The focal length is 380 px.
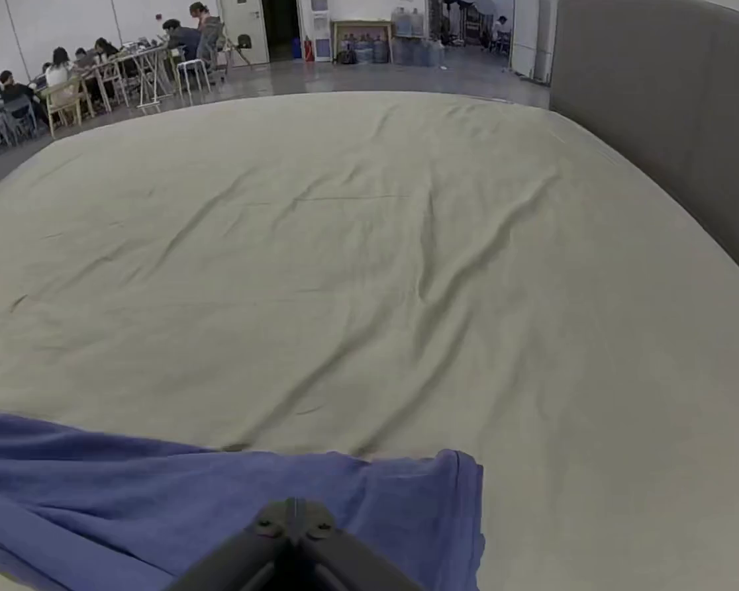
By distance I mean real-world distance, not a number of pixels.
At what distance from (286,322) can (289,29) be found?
7776mm

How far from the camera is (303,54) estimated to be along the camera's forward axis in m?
5.910

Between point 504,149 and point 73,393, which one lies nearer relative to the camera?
point 73,393

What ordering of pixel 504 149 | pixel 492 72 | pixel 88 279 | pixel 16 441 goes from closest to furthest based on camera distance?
1. pixel 16 441
2. pixel 88 279
3. pixel 504 149
4. pixel 492 72

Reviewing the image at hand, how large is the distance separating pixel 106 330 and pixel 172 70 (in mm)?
5569

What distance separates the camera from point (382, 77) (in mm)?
4678

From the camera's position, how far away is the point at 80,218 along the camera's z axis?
527mm

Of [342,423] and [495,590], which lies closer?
[495,590]

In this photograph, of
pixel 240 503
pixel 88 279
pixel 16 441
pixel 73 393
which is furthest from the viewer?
pixel 88 279

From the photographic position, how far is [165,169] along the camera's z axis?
0.662 m

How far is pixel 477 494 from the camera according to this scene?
226mm

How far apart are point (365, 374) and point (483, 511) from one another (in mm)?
142

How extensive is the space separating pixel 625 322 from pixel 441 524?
0.345 metres

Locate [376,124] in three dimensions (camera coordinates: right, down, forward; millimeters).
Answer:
(29, -405, 845)

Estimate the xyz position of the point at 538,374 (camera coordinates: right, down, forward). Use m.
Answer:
(0.154, 0.066, 0.318)

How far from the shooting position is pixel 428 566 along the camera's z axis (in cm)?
15.7

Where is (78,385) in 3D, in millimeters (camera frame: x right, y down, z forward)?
(-272, 79, 274)

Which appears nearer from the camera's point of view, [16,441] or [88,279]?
[16,441]

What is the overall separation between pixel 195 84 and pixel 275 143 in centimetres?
501.2

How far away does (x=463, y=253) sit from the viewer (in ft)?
1.470

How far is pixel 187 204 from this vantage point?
532 millimetres

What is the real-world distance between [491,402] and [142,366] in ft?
1.015

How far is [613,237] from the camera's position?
0.523 meters
